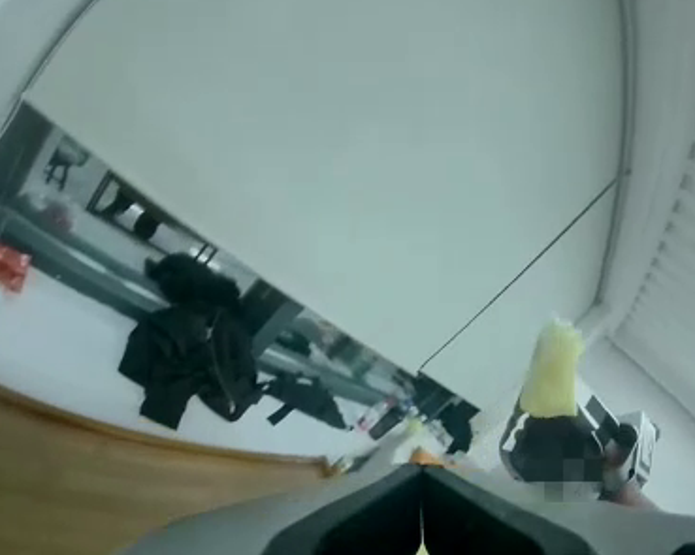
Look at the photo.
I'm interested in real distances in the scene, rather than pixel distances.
est. distance the spot at pixel x=208, y=450 to the spot at pixel x=159, y=350 - 0.469 meters
the spot at pixel x=609, y=142 z distance from camera - 1.089 meters
est. distance the spot at pixel x=458, y=271 to the spot at pixel x=613, y=354 - 3.159 meters
lens-to-spot at pixel x=215, y=407 distance - 0.767 meters
camera range to the spot at pixel x=613, y=354 - 2.444 meters
distance from the spot at pixel x=609, y=142 to the spot at pixel x=215, y=407 - 2.111 meters
the spot at pixel x=458, y=271 depth from viewpoint - 1.160 meters
front-most of the spot at pixel x=338, y=198, the spot at pixel x=208, y=450 - the spot at pixel x=208, y=450
